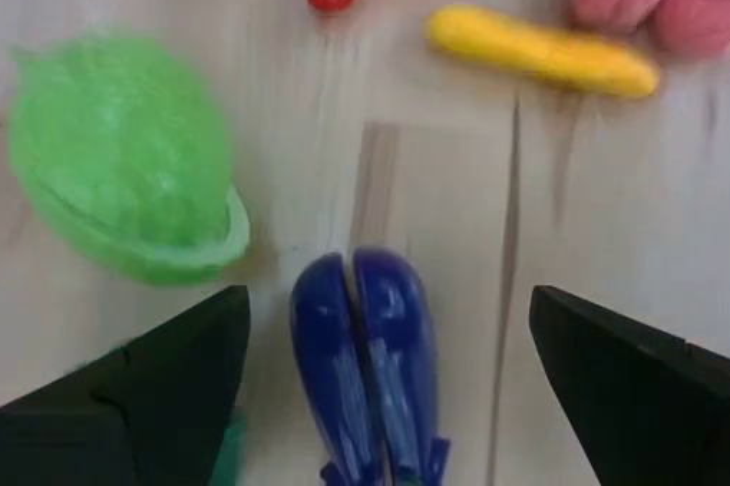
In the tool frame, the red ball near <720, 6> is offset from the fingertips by 82 millimetres to the right, 67 millimetres up and 34 millimetres forward.
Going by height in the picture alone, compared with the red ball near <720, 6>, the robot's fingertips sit lower.
